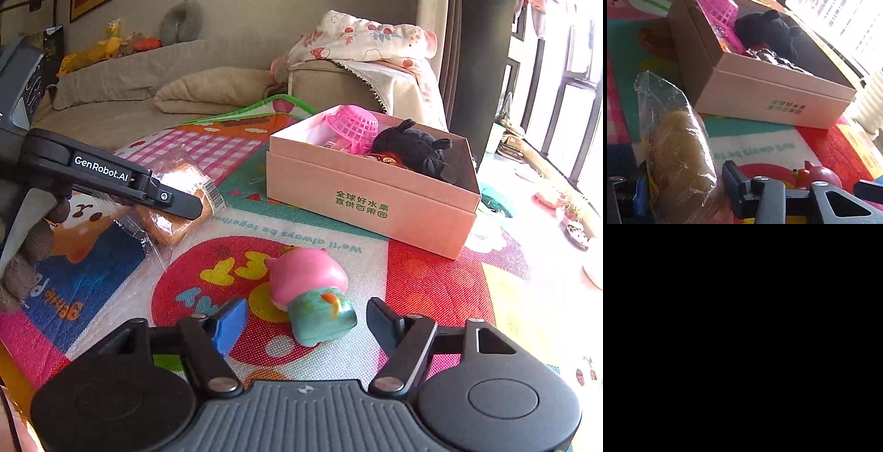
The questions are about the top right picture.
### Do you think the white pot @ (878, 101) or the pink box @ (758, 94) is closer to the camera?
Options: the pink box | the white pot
the pink box

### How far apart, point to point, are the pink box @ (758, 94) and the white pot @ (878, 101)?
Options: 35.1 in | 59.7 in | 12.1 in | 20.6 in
59.7 in

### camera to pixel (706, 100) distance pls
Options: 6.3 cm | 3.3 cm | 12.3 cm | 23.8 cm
23.8 cm

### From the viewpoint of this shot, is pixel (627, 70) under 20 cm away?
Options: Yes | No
No

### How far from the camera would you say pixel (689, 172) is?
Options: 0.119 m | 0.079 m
0.119 m

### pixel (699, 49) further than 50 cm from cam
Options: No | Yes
No

